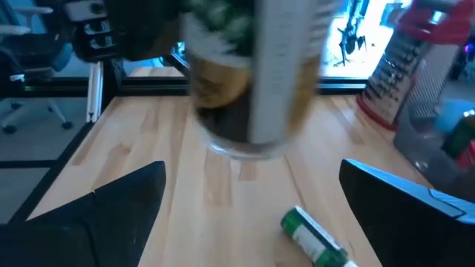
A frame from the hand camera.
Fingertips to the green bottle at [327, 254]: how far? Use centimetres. 20.5 centimeters.
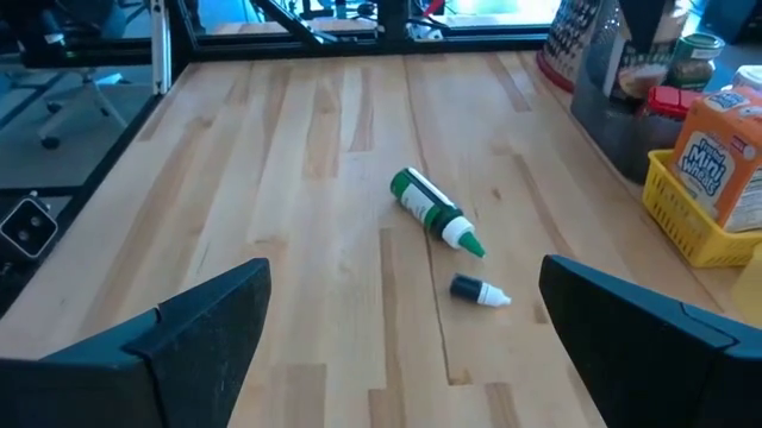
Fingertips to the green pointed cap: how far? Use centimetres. 24.1 centimeters.
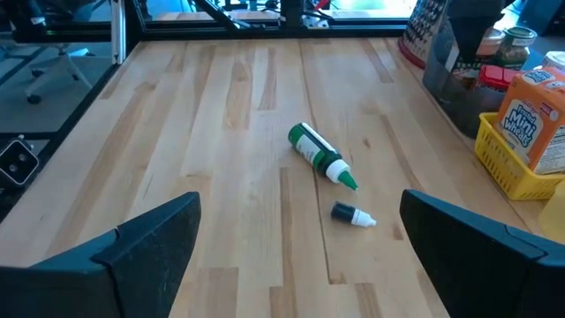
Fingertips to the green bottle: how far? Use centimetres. 26.0 centimeters.
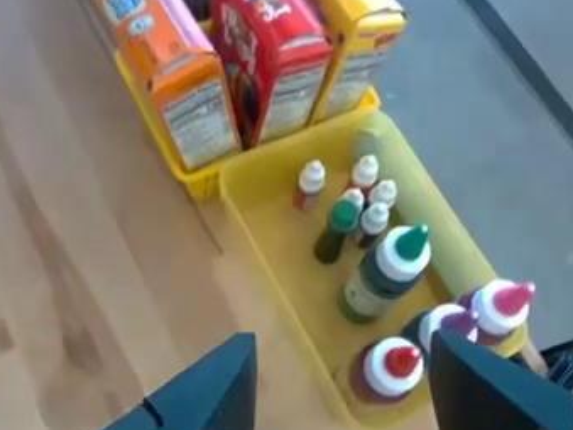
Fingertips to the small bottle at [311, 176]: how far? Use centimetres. 27.4 centimeters.
